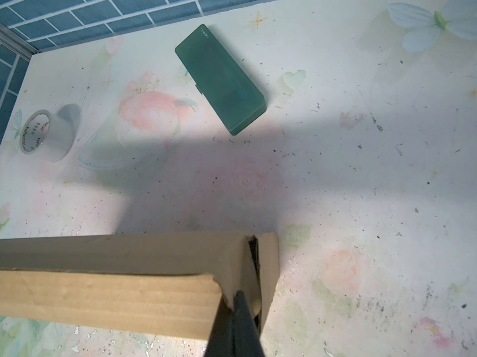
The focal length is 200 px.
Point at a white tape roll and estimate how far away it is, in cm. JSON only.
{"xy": [48, 133], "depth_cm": 39.4}
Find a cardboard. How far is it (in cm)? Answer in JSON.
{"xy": [137, 283], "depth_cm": 8.9}
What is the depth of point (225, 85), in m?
0.317
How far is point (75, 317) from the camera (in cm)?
10.8
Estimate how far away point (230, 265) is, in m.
0.089
